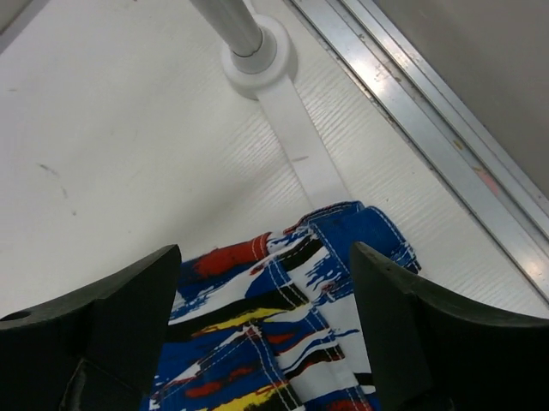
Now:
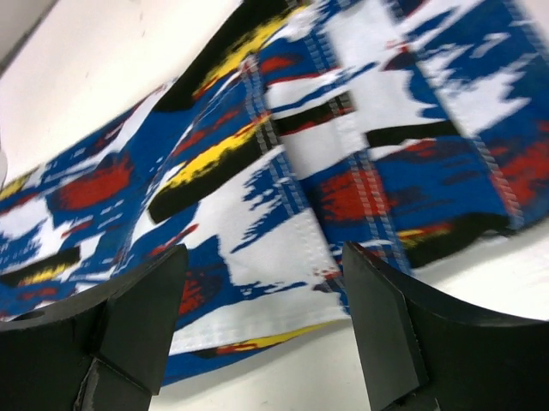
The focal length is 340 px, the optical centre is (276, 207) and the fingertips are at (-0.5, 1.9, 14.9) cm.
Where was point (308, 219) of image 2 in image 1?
out of view
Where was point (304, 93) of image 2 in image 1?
[305, 347]
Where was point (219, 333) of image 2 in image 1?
out of view
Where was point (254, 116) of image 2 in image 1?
[273, 379]
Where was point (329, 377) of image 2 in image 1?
out of view
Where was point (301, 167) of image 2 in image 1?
[306, 393]
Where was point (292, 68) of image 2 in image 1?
[295, 337]
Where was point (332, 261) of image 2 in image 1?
out of view
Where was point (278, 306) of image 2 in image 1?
out of view
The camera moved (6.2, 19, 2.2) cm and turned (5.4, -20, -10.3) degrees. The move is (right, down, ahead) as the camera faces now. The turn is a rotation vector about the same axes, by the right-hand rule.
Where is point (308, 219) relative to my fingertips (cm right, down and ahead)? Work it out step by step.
In image 1: out of view, so can't triangulate
Depth ≈ 17.2 cm
Right of the camera = (x - centre x) × depth / focal length = (308 - 276) × 17.2 / 340 = 1.6 cm
Down from the camera = (y - centre y) × depth / focal length = (219 - 207) × 17.2 / 340 = 0.6 cm
Offset = (right, down, depth) - fingertips = (1.6, 0.6, 17.2) - (-0.5, 1.9, 14.9) = (2.1, -1.3, 2.3) cm
Between the fingers? no
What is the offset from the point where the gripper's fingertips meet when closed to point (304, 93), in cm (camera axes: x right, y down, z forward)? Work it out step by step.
In image 1: (305, 347)
Lens distortion: small
Without the rotation = (305, 347) rotated by (-5.4, 20, 10.3) degrees = (404, 415)
Parallax in y = 415 - 93 = 322 px
Pixels from centre = 415 - 207 = 208 px
Depth = (focal length × move down - pixels from centre × move ahead) / parallax = (340 × 19 - 208 × 2.2) / 322 = (6460 - 457.6) / 322 = 6002.4 / 322 = 18.6 cm
Right of the camera = (x - centre x) × depth / focal length = (304 - 276) × 18.6 / 340 = 1.5 cm
Down from the camera = (y - centre y) × depth / focal length = (93 - 207) × 18.6 / 340 = -6.2 cm
Offset = (right, down, depth) - fingertips = (1.5, -6.2, 18.6) - (-0.5, 1.9, 14.9) = (2.0, -8.1, 3.7) cm
Between the fingers? no
